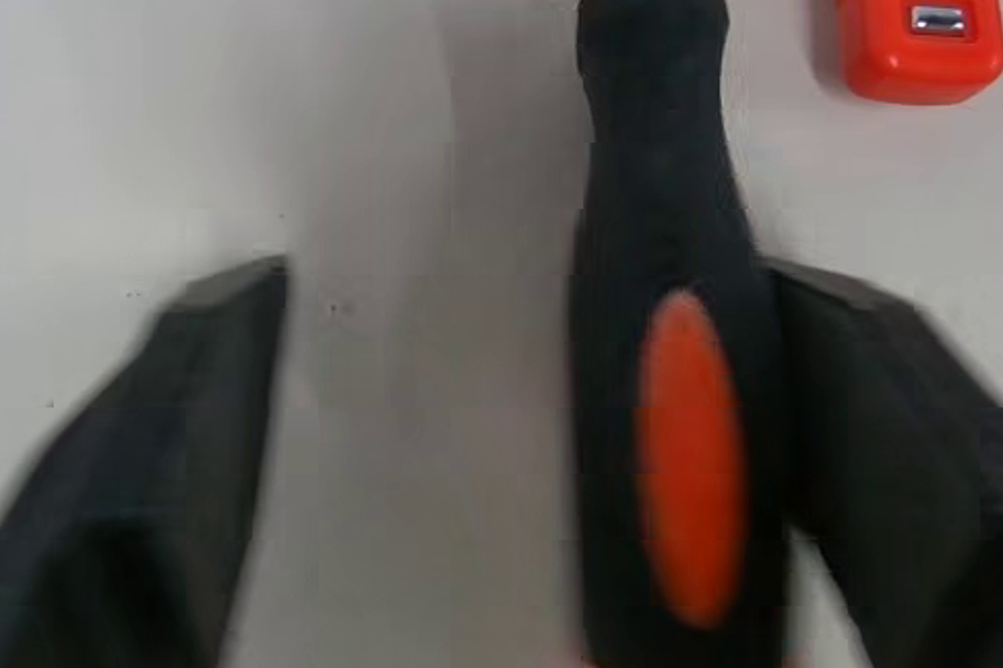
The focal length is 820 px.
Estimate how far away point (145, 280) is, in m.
0.10
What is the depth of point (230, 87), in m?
0.11
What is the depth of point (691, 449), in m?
0.08
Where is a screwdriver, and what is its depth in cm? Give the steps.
Position in the image: (679, 385)
Edge pixels: (575, 238), (750, 229)
Size in pixels = √((750 − 575)² + (238 − 229)²) = 175 px
Real size ≈ 1.9 cm
Distance from the camera = focal length × real size / size in pixels = 820 × 1.9 / 175 = 8.9 cm
